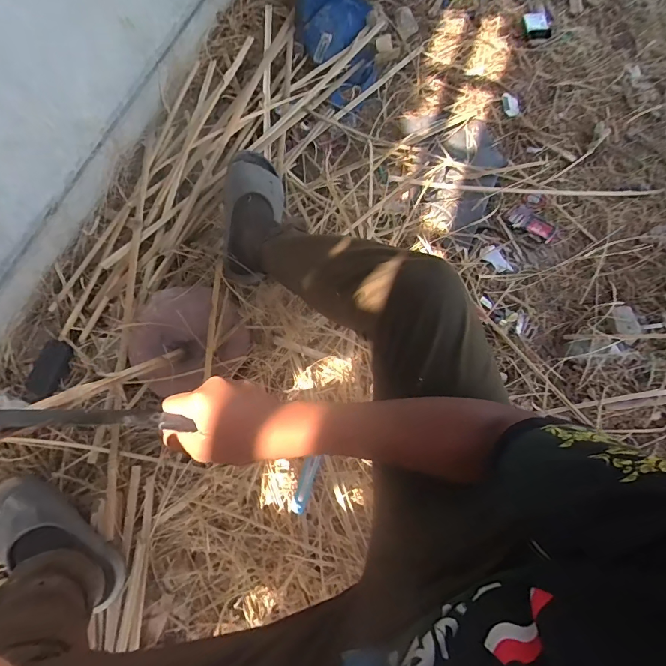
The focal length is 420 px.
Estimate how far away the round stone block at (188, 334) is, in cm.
75.8
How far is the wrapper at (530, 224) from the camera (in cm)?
91.5
